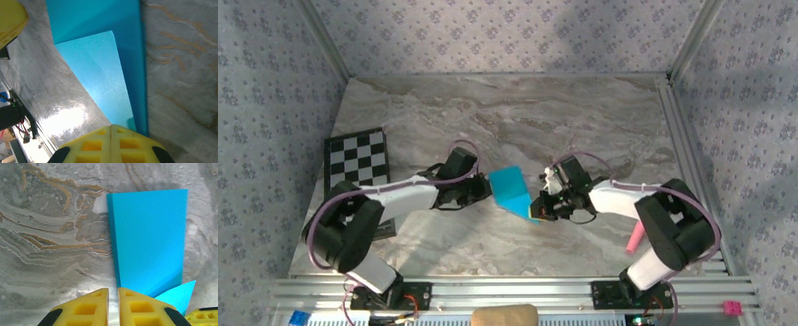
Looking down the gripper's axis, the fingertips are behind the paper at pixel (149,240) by 47 mm.
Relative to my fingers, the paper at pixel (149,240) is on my right.
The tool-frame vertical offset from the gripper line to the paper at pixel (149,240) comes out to 20 mm up.
